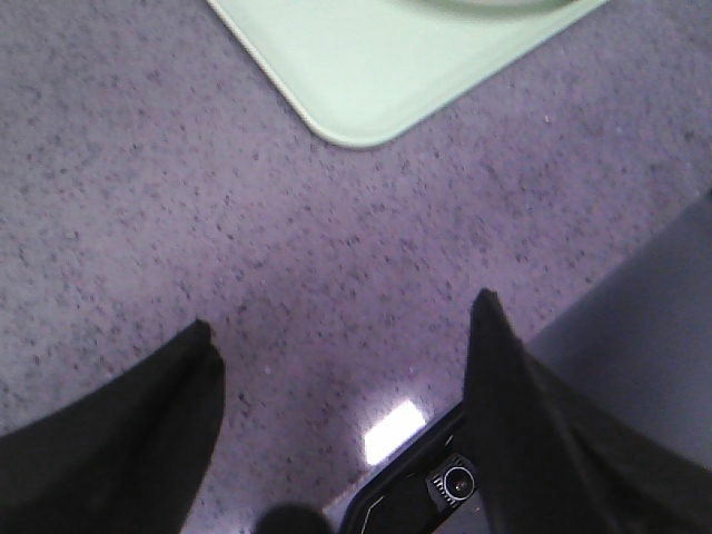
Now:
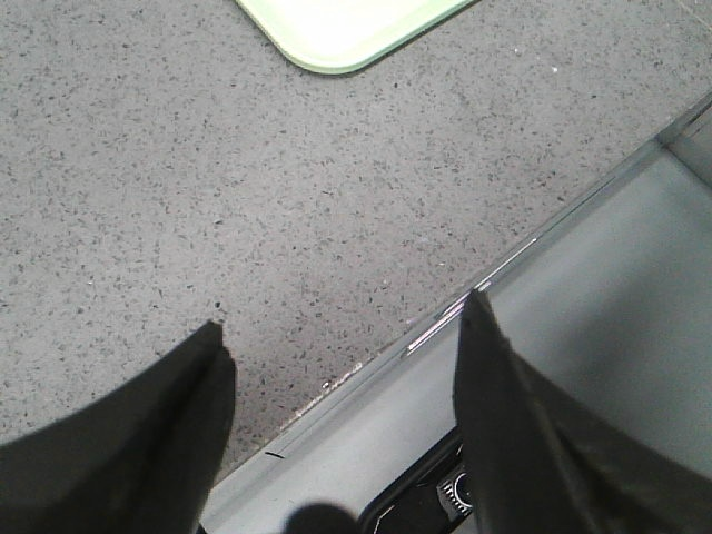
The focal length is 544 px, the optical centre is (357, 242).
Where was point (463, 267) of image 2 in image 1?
hidden
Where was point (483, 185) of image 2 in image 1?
[511, 266]
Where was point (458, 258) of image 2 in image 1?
hidden
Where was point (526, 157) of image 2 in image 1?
[555, 236]
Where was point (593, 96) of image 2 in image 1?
[624, 169]
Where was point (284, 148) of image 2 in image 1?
[311, 225]
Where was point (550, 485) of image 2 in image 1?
on the gripper
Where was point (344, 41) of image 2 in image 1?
[371, 109]
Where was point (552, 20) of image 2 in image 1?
[583, 85]
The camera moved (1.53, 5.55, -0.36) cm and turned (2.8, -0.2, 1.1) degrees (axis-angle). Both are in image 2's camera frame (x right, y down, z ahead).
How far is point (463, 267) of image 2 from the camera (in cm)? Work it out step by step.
In image 1: hidden, so can't triangulate
Depth by eye ~ 27.1 cm
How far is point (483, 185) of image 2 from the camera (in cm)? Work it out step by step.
In image 1: (511, 266)
Lens distortion: small
With the camera's turn undone = (511, 266) rotated by (-2.8, 0.2, -1.1) degrees = (514, 290)
Shift in y = 290 - 185 = 105 px
Pixels from centre = 290 - 242 = 48 px
Depth = (focal length * move down - pixels from centre * move ahead) / shift = (544 * 5.55 - 48 * (-0.36)) / 105 = (3019.2 - (-17.28)) / 105 = 3036.48 / 105 = 28.9 cm
